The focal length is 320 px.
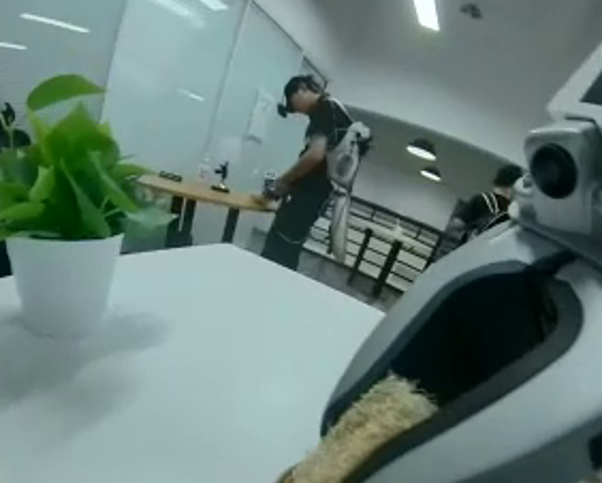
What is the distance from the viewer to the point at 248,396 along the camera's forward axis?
0.248 metres

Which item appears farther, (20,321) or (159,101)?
(159,101)

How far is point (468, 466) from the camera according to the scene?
6.0 cm

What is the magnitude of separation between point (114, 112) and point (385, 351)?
90.26 inches

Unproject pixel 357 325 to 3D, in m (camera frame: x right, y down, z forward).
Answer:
(0.092, 0.129, 0.504)

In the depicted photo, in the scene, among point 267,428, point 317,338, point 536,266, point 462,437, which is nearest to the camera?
point 462,437

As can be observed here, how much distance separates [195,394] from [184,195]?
169.0 cm

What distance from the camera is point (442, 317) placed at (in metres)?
0.119

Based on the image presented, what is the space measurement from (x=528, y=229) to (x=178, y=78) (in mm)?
2584

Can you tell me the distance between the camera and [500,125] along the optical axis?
350.4 cm

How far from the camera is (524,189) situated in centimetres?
11.8

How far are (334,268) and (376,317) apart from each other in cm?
360.4

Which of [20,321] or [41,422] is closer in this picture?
[41,422]

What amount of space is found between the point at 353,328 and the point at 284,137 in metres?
3.426

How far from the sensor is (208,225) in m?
2.970

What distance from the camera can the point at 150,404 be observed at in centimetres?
19.9

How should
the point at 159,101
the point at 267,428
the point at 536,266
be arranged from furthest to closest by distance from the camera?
the point at 159,101
the point at 267,428
the point at 536,266

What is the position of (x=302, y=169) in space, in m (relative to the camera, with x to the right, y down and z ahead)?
(0.008, -0.384, 1.820)

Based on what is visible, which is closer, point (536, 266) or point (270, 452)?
point (536, 266)

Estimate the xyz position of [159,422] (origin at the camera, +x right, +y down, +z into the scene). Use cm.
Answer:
(-10.0, 12.1, 18.6)

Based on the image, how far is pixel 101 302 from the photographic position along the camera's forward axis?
266mm

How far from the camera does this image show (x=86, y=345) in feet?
0.791

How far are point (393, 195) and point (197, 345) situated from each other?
15.277 feet
